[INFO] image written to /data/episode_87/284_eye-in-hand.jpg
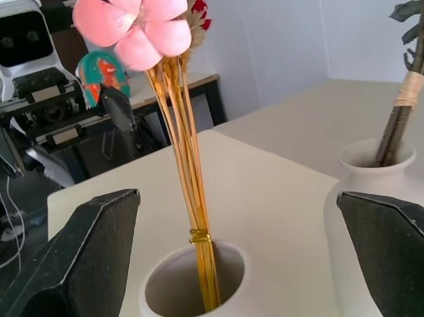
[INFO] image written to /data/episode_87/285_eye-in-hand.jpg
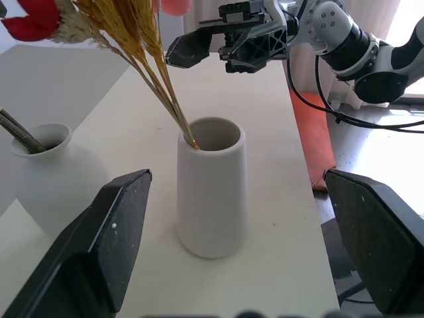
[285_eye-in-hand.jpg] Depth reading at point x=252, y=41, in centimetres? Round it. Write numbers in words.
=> nineteen centimetres
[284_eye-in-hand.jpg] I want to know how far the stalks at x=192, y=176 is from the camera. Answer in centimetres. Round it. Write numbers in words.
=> nineteen centimetres
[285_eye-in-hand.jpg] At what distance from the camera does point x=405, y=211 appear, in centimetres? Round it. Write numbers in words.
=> seven centimetres
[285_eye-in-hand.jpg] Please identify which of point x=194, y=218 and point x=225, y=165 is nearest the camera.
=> point x=225, y=165
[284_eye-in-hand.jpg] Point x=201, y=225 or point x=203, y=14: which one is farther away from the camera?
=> point x=201, y=225
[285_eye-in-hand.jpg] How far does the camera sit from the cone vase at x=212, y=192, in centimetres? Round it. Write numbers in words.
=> twenty-two centimetres
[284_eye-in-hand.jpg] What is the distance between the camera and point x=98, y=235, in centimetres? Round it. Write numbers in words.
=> seven centimetres
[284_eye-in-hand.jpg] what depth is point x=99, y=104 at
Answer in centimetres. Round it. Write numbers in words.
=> twenty-five centimetres
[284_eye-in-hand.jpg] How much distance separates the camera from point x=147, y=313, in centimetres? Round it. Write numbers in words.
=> seventeen centimetres
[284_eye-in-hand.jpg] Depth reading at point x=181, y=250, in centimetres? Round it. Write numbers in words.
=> twenty centimetres
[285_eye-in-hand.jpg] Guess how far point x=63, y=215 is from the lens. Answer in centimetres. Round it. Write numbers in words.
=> twenty-three centimetres
